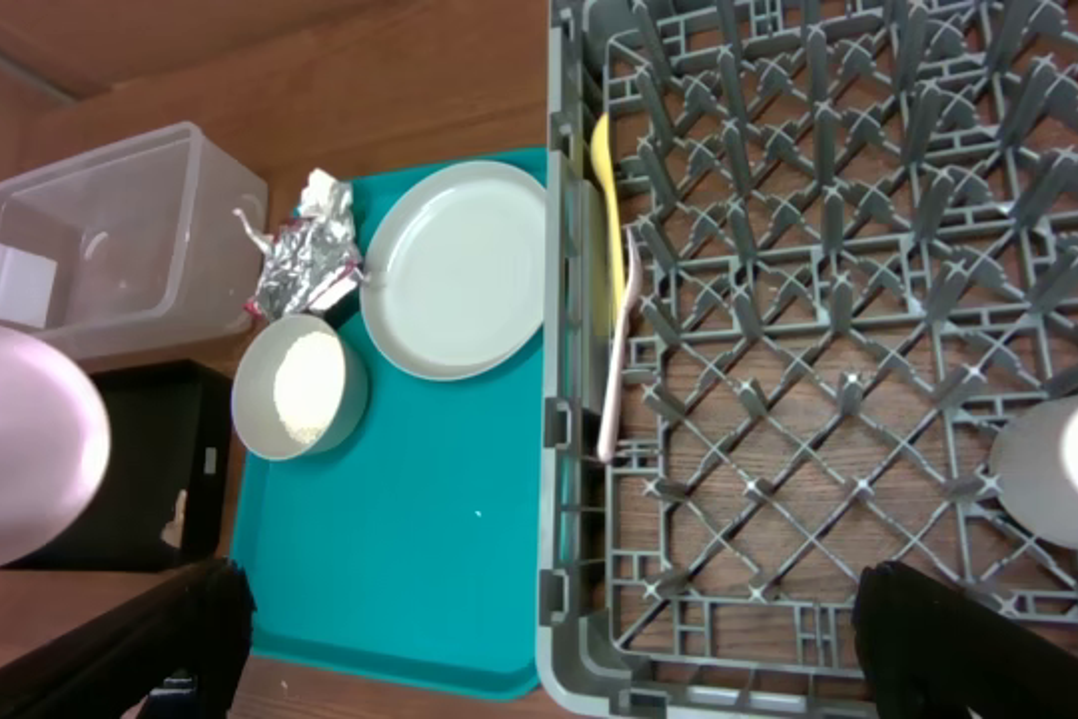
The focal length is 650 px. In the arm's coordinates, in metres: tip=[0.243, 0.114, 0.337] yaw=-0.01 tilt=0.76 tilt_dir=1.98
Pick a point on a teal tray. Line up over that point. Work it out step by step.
Teal tray: pixel (386, 532)
Where the gripper would land: (749, 539)
Gap right in the picture ≈ -0.276 m
Gap up in the picture ≈ 0.000 m
Picture right, in the arm's axes = (cos(yaw), sin(yaw)) = (cos(-0.01), sin(-0.01)) = (1.000, -0.010)
Picture up, in the arm's axes = (-sin(yaw), cos(yaw)) = (0.010, 1.000)
Move = gap right × picture right + gap up × picture up = -0.276 × (1.000, -0.010) + 0.000 × (0.010, 1.000) = (-0.276, 0.003) m
Goal = tip + move = (0.243, 0.114) + (-0.276, 0.003) = (-0.033, 0.117) m
Distance to move = √((-0.276)² + 0.003²) = 0.276 m
Already lined up (within 0.02 m)? 0.276 ≥ 0.02, so no
